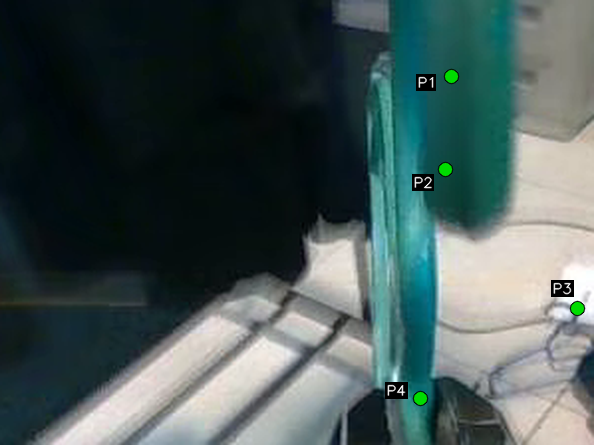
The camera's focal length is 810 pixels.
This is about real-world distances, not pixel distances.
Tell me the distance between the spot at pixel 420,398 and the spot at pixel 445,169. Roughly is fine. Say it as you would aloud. three centimetres
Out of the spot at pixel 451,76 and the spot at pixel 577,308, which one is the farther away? the spot at pixel 577,308
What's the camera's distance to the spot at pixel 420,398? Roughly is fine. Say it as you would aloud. nine centimetres
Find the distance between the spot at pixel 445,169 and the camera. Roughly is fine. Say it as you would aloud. seven centimetres
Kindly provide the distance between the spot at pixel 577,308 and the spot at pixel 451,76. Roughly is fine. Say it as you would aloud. one hundred thirty-eight centimetres
